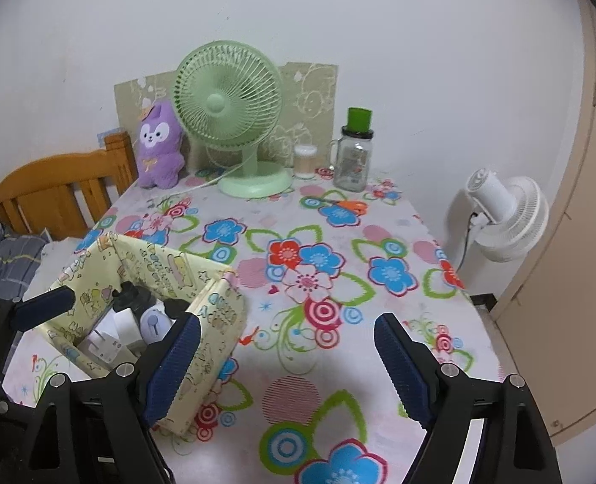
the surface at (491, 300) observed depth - 114.8 centimeters
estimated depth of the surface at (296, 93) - 56.7 centimeters
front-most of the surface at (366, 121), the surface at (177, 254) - the surface at (177, 254)
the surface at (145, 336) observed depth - 23.3 centimeters
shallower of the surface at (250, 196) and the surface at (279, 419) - the surface at (279, 419)
